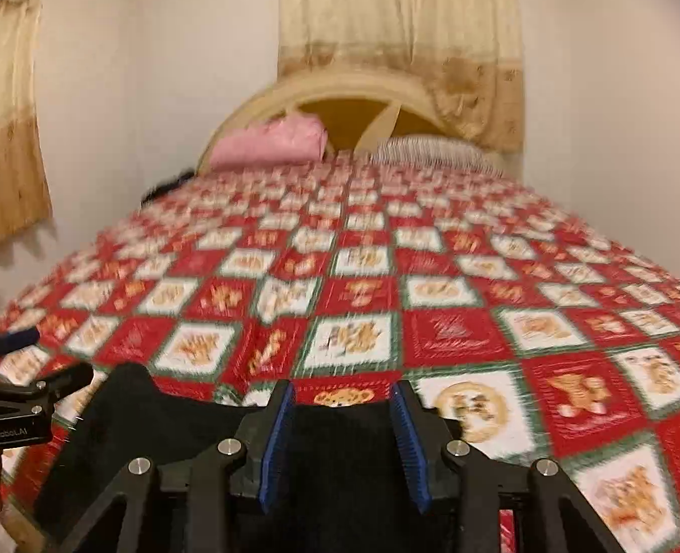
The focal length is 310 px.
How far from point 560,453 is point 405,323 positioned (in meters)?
0.186

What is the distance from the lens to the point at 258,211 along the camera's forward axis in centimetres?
71.8

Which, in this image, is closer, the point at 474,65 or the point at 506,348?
the point at 506,348

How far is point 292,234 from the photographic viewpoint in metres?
0.570

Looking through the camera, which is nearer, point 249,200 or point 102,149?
point 249,200

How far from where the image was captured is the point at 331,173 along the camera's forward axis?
3.706 ft

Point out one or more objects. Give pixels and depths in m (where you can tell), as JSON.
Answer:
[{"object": "quilt", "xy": [438, 288], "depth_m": 0.362}, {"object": "black pants", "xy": [337, 463]}]

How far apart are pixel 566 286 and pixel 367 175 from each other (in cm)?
82.8

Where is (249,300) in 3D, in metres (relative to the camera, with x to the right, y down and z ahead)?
(-0.113, 0.029, 0.374)

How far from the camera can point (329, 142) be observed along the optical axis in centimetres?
165.7

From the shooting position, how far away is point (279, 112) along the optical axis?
160.1 cm

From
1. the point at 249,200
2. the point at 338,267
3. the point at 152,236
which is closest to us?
the point at 338,267

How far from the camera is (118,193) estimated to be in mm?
1591

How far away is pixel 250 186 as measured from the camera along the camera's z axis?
100.5 centimetres

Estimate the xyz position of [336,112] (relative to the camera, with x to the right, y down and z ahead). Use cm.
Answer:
(-2.0, -92.5, 158.0)

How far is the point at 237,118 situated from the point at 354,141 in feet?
2.343

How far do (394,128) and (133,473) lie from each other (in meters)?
1.805

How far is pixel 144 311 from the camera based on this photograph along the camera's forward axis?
0.362 m
